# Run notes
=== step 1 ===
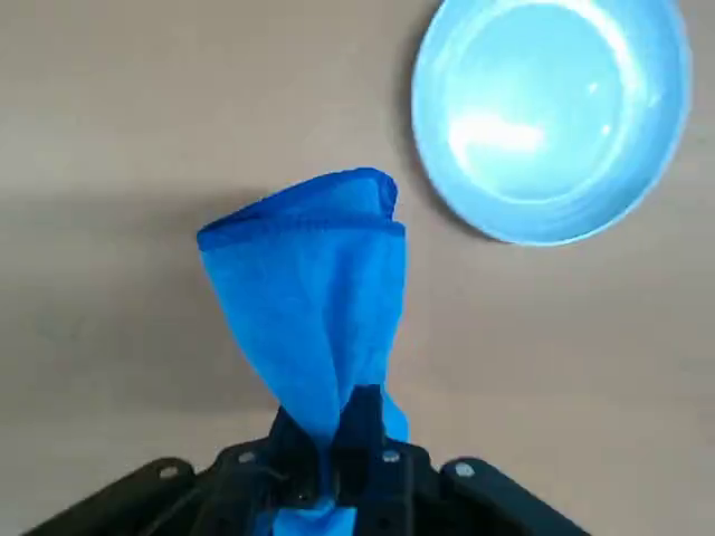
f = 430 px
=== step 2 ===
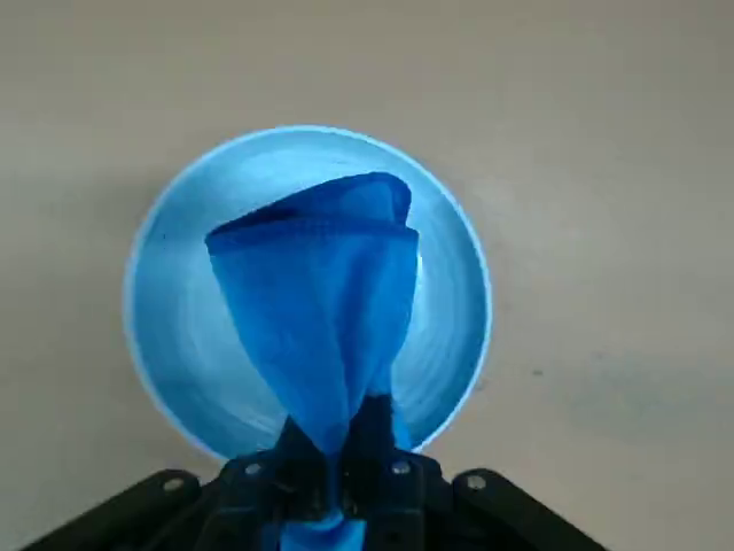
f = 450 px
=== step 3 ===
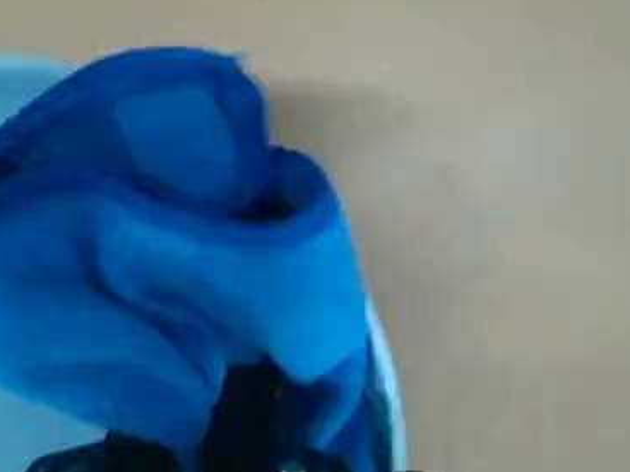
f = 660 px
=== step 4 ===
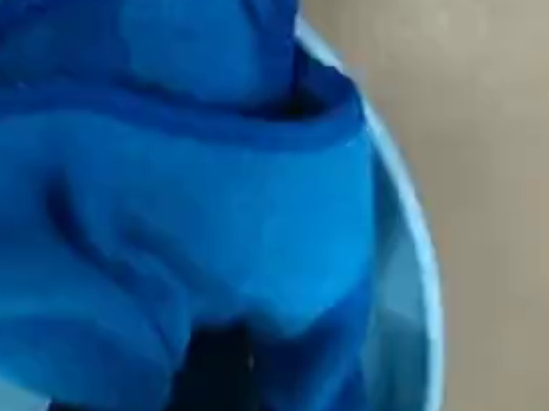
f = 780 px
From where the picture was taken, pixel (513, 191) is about 18.1 cm away.
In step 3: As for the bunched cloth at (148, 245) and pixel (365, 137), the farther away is pixel (365, 137).
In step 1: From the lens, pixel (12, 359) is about 30.5 cm away.
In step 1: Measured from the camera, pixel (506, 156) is 31.3 cm away.
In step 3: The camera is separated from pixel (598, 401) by 19.7 cm.
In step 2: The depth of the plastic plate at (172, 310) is 25.4 cm.
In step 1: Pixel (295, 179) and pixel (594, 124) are 22.4 cm apart.
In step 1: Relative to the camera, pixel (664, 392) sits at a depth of 38.3 cm.
